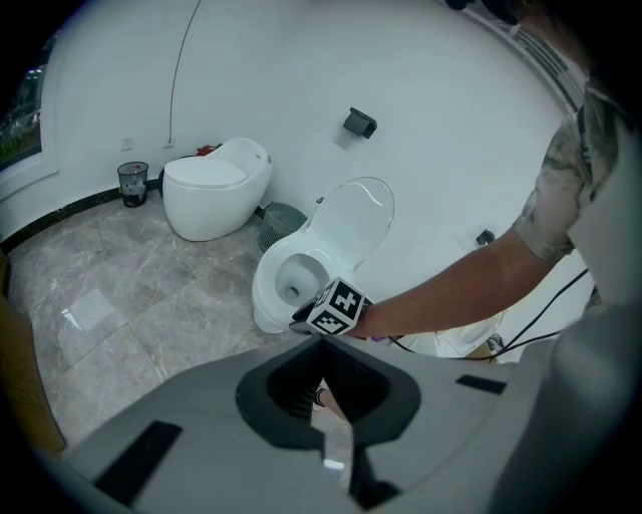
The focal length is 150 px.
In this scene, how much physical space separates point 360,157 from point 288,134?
59.9cm

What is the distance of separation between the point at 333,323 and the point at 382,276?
40.87 inches

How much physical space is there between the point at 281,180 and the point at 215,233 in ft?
2.215

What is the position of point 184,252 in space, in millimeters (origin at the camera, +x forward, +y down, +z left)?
(732, -30, 830)

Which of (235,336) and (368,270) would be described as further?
(368,270)

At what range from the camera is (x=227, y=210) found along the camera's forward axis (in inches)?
31.18

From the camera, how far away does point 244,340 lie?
0.640 m

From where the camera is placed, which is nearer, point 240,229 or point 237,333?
point 237,333

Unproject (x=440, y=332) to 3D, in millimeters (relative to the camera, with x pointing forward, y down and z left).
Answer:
(770, 490, -776)

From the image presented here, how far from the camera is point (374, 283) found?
121.7 centimetres

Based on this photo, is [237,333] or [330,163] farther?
[330,163]

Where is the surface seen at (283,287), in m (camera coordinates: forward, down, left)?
(0.801, 0.165, 0.206)

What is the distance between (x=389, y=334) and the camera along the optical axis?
25.3 centimetres

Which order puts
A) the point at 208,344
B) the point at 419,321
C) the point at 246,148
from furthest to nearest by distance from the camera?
the point at 246,148 → the point at 208,344 → the point at 419,321

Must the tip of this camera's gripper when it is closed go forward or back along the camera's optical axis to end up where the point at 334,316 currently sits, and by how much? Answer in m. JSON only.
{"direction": "forward", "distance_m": 0.122}

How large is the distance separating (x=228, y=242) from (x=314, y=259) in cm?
67.7

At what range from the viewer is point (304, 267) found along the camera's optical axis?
0.810 metres

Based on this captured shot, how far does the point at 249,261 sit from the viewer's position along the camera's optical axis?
98.4 centimetres

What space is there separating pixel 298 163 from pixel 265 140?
0.403 meters

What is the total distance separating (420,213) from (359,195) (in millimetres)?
505

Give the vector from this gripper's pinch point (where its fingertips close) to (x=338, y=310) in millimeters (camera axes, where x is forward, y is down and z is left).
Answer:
(123, 32, -20)

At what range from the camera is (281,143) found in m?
1.020

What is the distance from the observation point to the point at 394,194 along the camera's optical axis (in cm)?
89.1

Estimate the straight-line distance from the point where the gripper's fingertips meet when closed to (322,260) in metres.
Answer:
0.660

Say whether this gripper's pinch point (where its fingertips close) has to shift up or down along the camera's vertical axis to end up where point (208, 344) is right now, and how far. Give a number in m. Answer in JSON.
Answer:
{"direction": "down", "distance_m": 0.341}

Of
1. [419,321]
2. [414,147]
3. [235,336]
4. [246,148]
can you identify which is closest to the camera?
[419,321]

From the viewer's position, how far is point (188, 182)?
0.521 m
